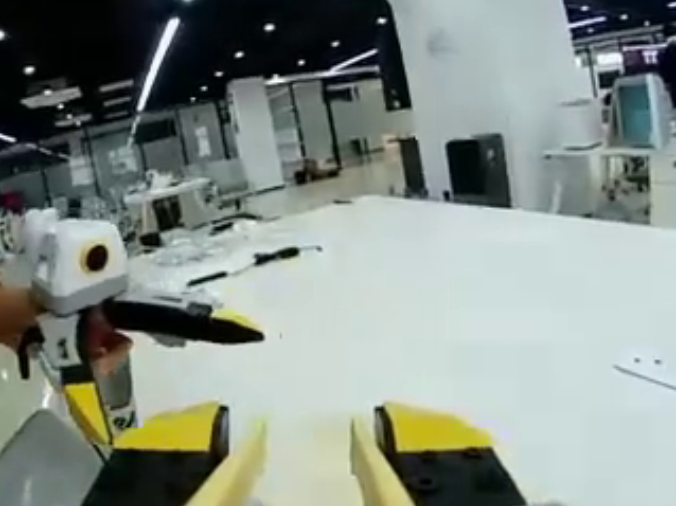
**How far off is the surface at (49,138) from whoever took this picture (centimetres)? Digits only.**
542.3

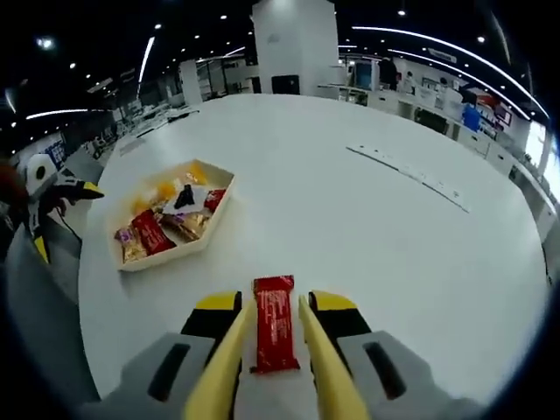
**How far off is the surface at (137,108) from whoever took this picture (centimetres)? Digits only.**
395.4

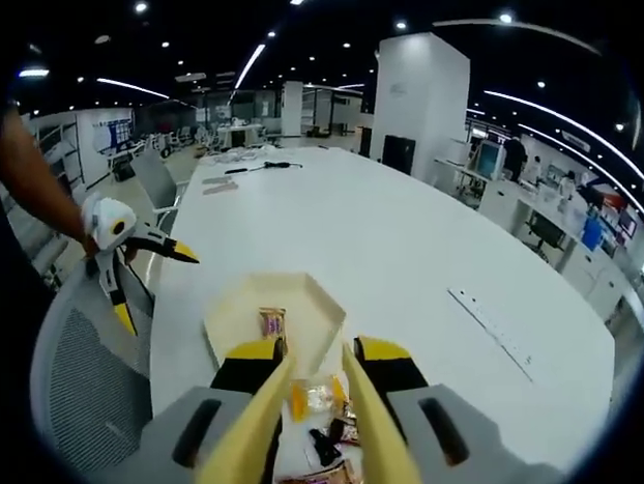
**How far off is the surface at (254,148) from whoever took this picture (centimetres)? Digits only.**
143.5

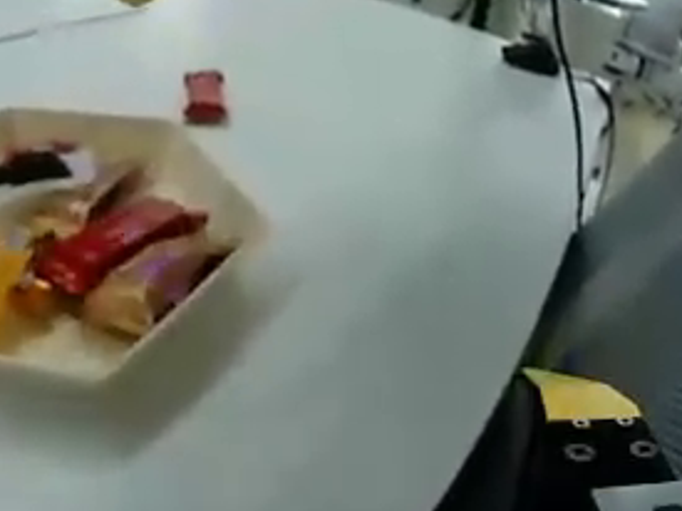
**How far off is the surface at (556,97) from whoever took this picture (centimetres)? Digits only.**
61.1

